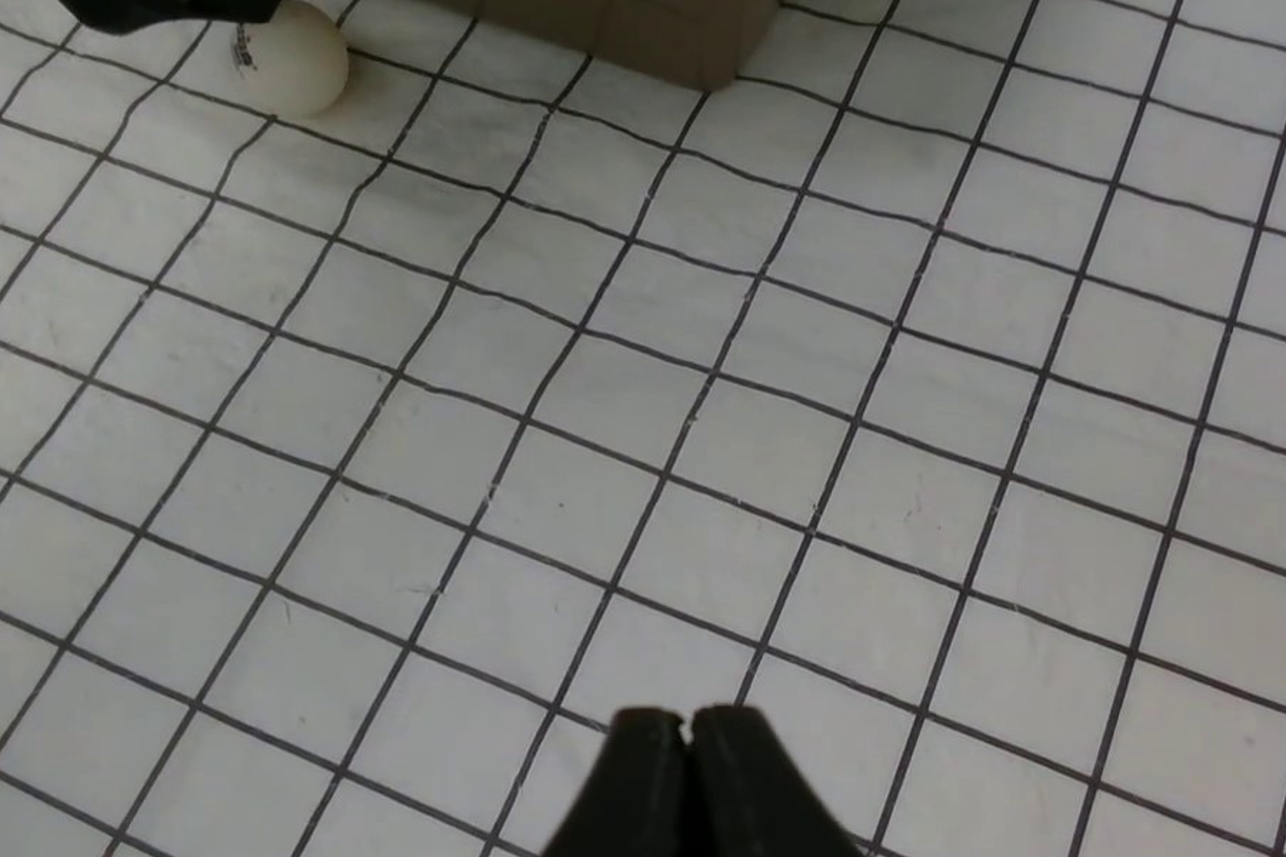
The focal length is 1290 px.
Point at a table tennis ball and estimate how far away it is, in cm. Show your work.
Pixel: (289, 50)
Opposite edges: (241, 90), (340, 36)
Size in the image = √((340 − 241)² + (90 − 36)²) = 113 px
Real size ≈ 4.1 cm
Depth = focal length × real size / size in the image = 1290 × 4.1 / 113 = 46.8 cm
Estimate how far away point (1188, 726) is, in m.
0.359
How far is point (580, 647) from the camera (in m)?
0.379
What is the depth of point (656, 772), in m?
0.100
